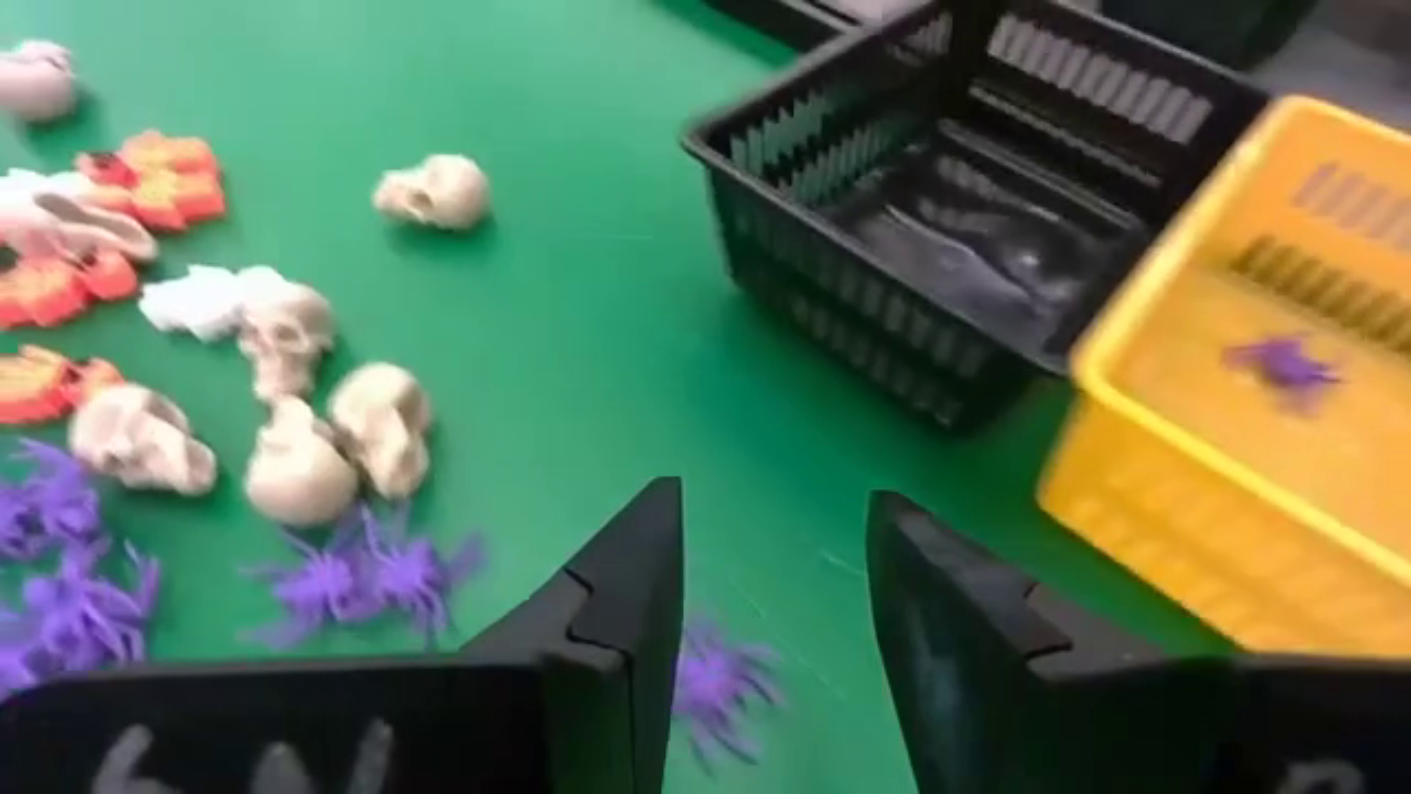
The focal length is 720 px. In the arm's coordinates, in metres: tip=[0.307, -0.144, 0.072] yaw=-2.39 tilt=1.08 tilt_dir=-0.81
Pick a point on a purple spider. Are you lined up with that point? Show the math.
Purple spider: pixel (717, 684)
Going straight down, the gripper lands at: (759, 674)
Error right in the image ≈ -0.009 m
Error up in the image ≈ -0.002 m
Image right, in the arm's axes = (cos(yaw), sin(yaw)) = (cos(-2.39), sin(-2.39)) = (-0.731, -0.683)
Image up, in the arm's axes = (-sin(yaw), cos(yaw)) = (0.683, -0.731)
Move = error right × image right + error up × image up = -0.009 × (-0.731, -0.683) + (-0.002) × (0.683, -0.731) = (0.005, 0.008) m
Goal = tip + move = (0.307, -0.144) + (0.005, 0.008) = (0.312, -0.136) m
Length of the move = √(0.005² + 0.008²) = 0.009 m
Lined up (within 0.02 m)? 0.009 < 0.02, so yes
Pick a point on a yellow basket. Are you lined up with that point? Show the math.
Yellow basket: pixel (1266, 398)
Going straight down, the gripper lands at: (759, 674)
Error right in the image ≈ 0.147 m
Error up in the image ≈ 0.077 m
Image right, in the arm's axes = (cos(yaw), sin(yaw)) = (cos(-2.39), sin(-2.39)) = (-0.731, -0.683)
Image up, in the arm's axes = (-sin(yaw), cos(yaw)) = (0.683, -0.731)
Move = error right × image right + error up × image up = 0.147 × (-0.731, -0.683) + 0.077 × (0.683, -0.731) = (-0.055, -0.157) m
Goal = tip + move = (0.307, -0.144) + (-0.055, -0.157) = (0.252, -0.301) m
Length of the move = √((-0.055)² + (-0.157)²) = 0.166 m
Lined up (within 0.02 m)? 0.166 ≥ 0.02, so no
